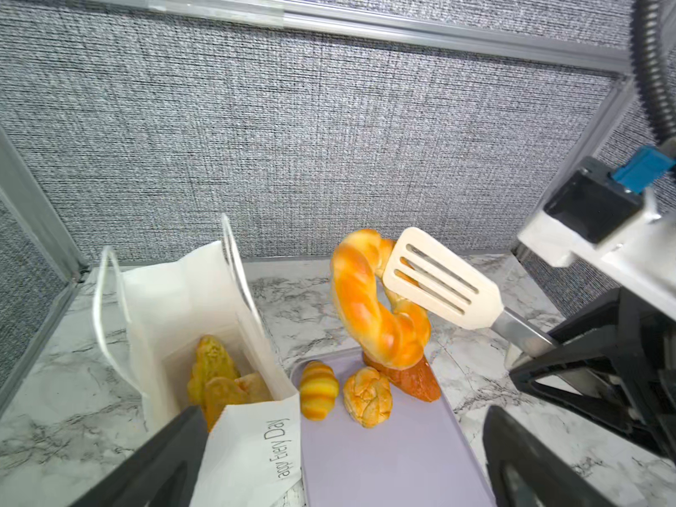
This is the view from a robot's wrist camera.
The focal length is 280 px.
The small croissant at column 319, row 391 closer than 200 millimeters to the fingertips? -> no
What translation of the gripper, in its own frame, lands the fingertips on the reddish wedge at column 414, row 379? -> right: 133 millimeters, down: 311 millimeters, forward: 294 millimeters
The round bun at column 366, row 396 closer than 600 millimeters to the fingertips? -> yes
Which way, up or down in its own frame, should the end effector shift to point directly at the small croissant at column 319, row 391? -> down
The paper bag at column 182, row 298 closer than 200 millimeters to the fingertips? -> no
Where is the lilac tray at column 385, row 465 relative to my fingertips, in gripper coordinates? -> right: 69 millimeters, down: 369 millimeters, forward: 192 millimeters
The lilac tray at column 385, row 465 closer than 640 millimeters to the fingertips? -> yes
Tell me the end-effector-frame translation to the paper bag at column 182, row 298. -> left: 200 millimeters, down: 116 millimeters, forward: 243 millimeters
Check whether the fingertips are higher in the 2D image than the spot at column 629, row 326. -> no
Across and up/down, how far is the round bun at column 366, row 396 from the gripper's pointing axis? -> right: 44 millimeters, down: 307 millimeters
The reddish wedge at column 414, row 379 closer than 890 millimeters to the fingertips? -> yes
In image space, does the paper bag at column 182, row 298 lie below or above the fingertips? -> above
